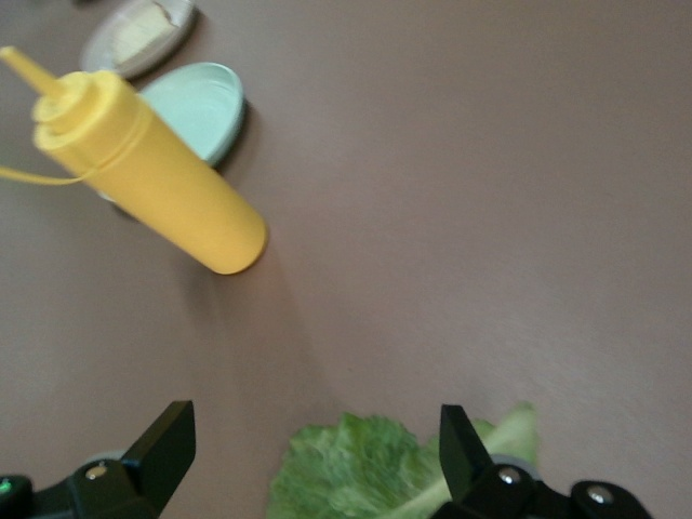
<question>Let me know the depth of the point at (229, 368).
a) 31.4cm b) 16.9cm c) 58.3cm d) 108.2cm</question>
<answer>a) 31.4cm</answer>
<question>Let me know the depth of the point at (389, 301).
a) 5.9cm b) 29.3cm c) 17.2cm d) 10.1cm</question>
<answer>b) 29.3cm</answer>
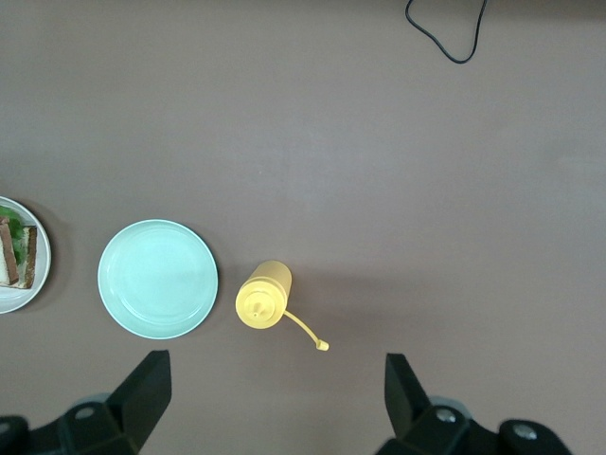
<question>Let me know the depth of the point at (462, 350).
a) 39.0cm b) 62.1cm</question>
<answer>b) 62.1cm</answer>
<question>Let me know the depth of the point at (23, 148).
a) 42.3cm b) 61.3cm</question>
<answer>b) 61.3cm</answer>
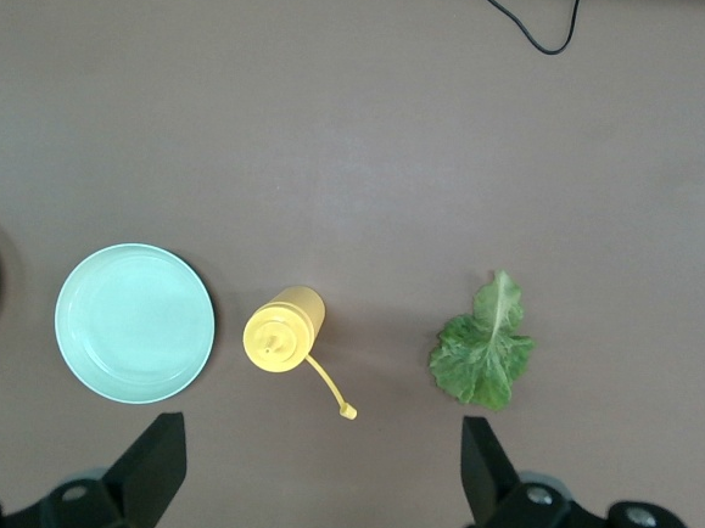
<question>Let me know the depth of the point at (426, 439).
a) 60.0cm b) 13.0cm c) 28.0cm</question>
<answer>a) 60.0cm</answer>
<question>Let me know the depth of the point at (695, 97).
a) 116.3cm b) 498.5cm c) 240.8cm d) 56.2cm</question>
<answer>d) 56.2cm</answer>
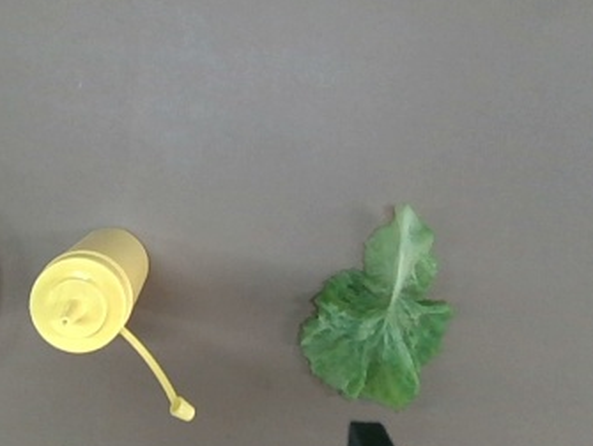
<question>Let me know the depth of the point at (156, 84).
a) 81.7cm b) 57.0cm c) 39.8cm d) 117.0cm</question>
<answer>b) 57.0cm</answer>
<question>Let me know the depth of the point at (29, 356).
a) 57.9cm b) 28.5cm</question>
<answer>a) 57.9cm</answer>
